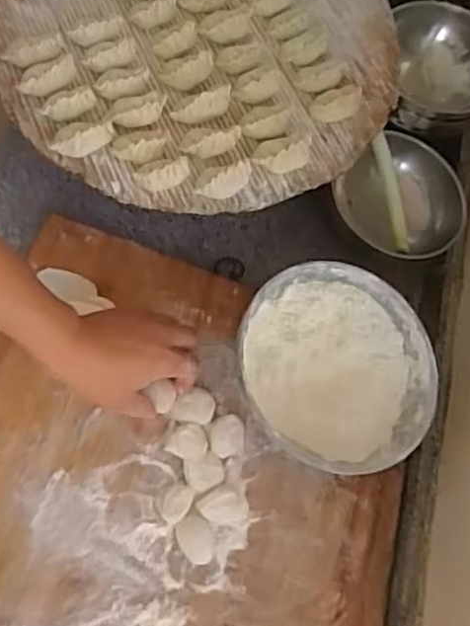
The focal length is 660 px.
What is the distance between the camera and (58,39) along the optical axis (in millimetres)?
558

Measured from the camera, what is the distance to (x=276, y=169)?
57.7cm

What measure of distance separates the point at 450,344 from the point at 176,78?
0.367 meters

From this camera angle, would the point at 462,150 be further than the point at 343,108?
Yes

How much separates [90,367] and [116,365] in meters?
0.020

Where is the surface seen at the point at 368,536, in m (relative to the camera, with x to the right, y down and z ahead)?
(0.110, 0.184, 0.634)

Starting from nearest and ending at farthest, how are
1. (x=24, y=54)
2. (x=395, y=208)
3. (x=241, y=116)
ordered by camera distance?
1. (x=24, y=54)
2. (x=241, y=116)
3. (x=395, y=208)

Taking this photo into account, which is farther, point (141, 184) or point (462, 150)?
point (462, 150)

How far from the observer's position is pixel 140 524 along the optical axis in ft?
1.907

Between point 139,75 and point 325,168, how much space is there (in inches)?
7.43

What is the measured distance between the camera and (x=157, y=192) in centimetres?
55.2

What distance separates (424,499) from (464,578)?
6.2 cm

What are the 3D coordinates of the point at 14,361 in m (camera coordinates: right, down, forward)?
(-0.196, 0.041, 0.581)

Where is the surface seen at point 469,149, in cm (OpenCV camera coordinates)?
(26.2, -18.8, 75.8)

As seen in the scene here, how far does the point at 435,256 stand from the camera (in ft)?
2.221

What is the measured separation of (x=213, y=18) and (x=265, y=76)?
0.262ft

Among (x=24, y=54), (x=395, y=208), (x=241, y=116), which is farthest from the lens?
(x=395, y=208)

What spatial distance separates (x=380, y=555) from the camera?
0.633 m

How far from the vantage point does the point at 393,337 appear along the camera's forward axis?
2.064 feet

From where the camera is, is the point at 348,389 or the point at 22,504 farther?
the point at 348,389

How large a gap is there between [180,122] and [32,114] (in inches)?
5.26

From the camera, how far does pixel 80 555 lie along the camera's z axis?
0.563 meters

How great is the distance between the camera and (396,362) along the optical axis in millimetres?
626
